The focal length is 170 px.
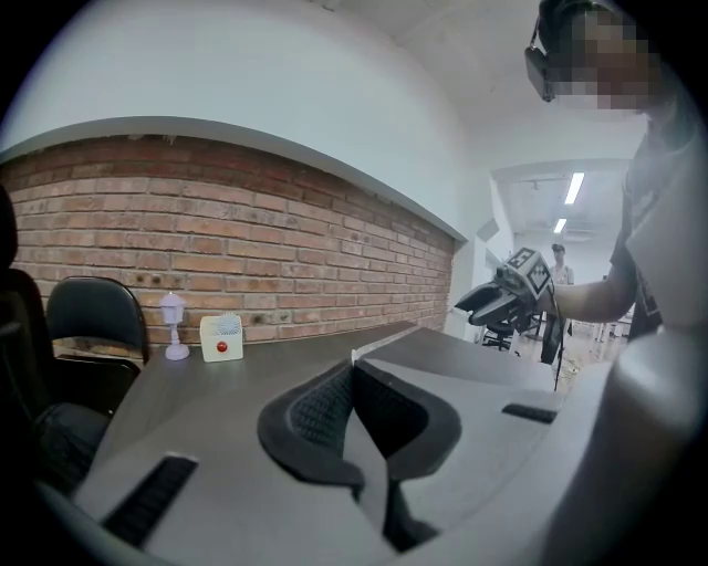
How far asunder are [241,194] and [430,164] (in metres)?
1.037

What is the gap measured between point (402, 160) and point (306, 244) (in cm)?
61.8

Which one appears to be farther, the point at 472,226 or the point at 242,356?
the point at 472,226

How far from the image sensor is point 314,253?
2.118 feet

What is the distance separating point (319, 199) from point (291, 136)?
26.0 centimetres

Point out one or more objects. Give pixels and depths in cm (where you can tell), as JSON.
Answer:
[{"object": "small lamp", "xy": [172, 322]}, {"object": "white box", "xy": [224, 338], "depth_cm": 38.3}, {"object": "brick wall", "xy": [277, 254], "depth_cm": 56.0}, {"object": "black chair", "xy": [97, 320]}]

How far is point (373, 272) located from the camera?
0.840m

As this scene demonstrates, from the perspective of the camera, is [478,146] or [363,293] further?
[478,146]

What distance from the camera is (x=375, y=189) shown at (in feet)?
2.329

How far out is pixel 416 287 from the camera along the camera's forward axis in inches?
42.97

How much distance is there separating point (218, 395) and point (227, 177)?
2.063 ft

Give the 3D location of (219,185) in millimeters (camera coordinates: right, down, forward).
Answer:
(-436, -311, 415)

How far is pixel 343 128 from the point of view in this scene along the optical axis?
50.2cm

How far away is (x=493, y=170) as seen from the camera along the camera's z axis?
1.136m

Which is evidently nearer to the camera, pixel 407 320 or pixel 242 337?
pixel 242 337

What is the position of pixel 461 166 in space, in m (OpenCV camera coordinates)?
(0.979, -1.029, 1.174)

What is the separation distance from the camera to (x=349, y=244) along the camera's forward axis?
0.739 metres

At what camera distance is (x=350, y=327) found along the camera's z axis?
783mm
